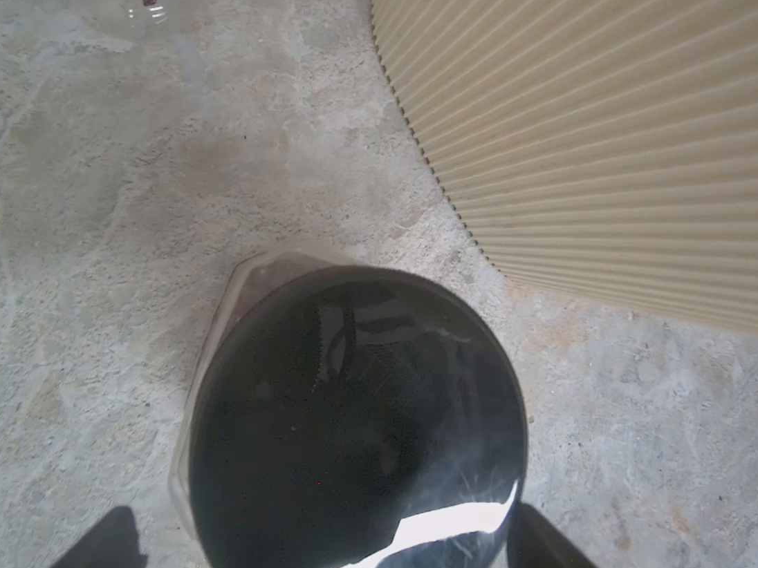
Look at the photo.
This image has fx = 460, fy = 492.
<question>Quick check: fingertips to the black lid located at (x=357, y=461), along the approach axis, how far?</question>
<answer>6 millimetres in the pointing direction.</answer>
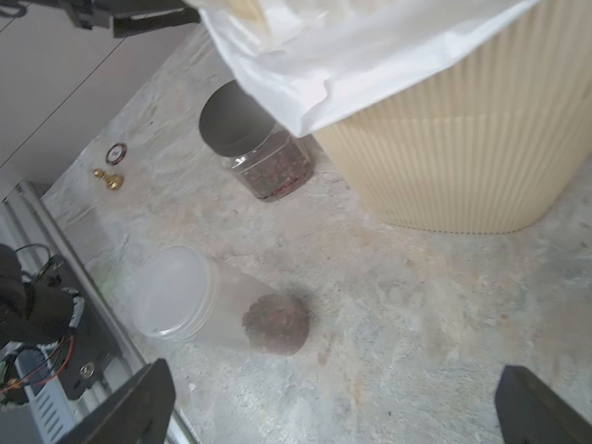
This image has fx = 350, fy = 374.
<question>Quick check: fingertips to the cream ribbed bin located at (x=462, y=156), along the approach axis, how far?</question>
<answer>135 millimetres in the pointing direction.</answer>
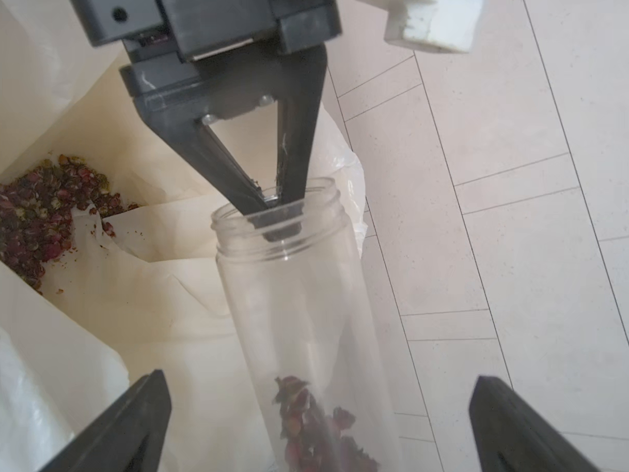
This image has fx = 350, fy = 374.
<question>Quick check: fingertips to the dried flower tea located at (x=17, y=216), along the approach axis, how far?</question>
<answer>233 millimetres in the pointing direction.</answer>
